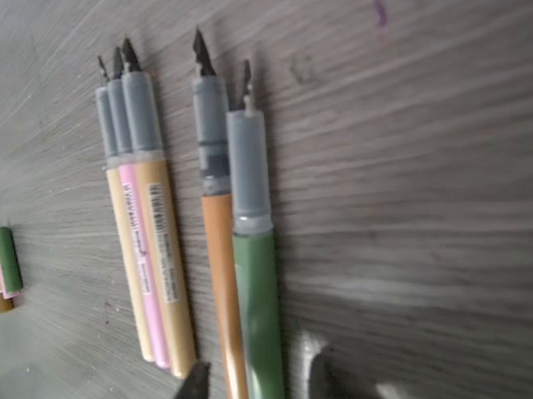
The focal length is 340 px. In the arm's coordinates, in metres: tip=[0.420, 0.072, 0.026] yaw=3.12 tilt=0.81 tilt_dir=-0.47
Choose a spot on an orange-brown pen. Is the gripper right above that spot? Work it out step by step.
Orange-brown pen: pixel (223, 287)
Going straight down, the gripper lands at: (273, 368)
Offset right in the image ≈ -0.019 m
Offset up in the image ≈ 0.018 m
Image right, in the arm's axes = (cos(yaw), sin(yaw)) = (cos(3.12), sin(3.12)) = (-1.000, 0.022)
Image up, in the arm's axes = (-sin(yaw), cos(yaw)) = (-0.022, -1.000)
Move = offset right × image right + offset up × image up = -0.019 × (-1.000, 0.022) + 0.018 × (-0.022, -1.000) = (0.019, -0.018) m
New position = tip + move = (0.420, 0.072) + (0.019, -0.018) = (0.439, 0.054) m
Distance to move = √(0.019² + (-0.018)²) = 0.026 m
Lined up (within 0.02 m)? 0.026 ≥ 0.02, so no
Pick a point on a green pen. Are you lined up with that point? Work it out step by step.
Green pen: pixel (257, 297)
Going straight down, the gripper lands at: (273, 368)
Offset right in the image ≈ -0.005 m
Offset up in the image ≈ 0.019 m
Image right, in the arm's axes = (cos(yaw), sin(yaw)) = (cos(3.12), sin(3.12)) = (-1.000, 0.022)
Image up, in the arm's axes = (-sin(yaw), cos(yaw)) = (-0.022, -1.000)
Move = offset right × image right + offset up × image up = -0.005 × (-1.000, 0.022) + 0.019 × (-0.022, -1.000) = (0.005, -0.019) m
New position = tip + move = (0.420, 0.072) + (0.005, -0.019) = (0.425, 0.053) m
Distance to move = √(0.005² + (-0.019)²) = 0.01965 m
Lined up (within 0.02 m)? 0.01965 < 0.02, so yes
